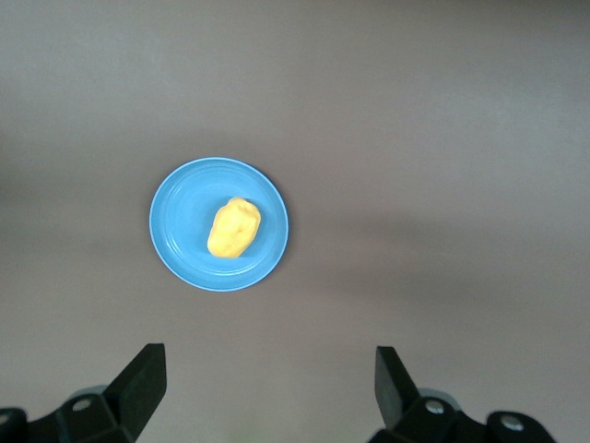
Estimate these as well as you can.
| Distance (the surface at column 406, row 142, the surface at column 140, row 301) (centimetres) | 47.1 |
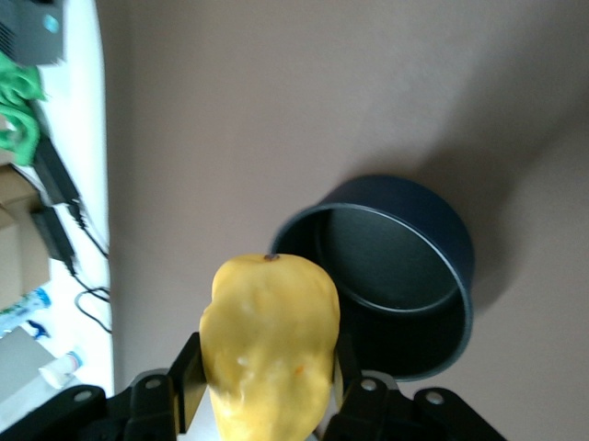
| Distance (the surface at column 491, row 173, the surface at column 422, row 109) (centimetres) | 7.4 |
